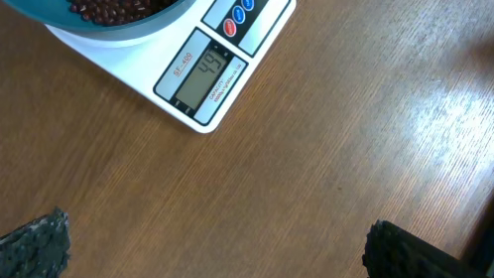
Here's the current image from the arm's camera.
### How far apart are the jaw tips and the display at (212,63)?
Close to 20 cm.

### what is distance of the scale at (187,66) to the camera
Looks like 28 cm.

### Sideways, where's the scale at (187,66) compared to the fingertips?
3 cm to the left, roughly.

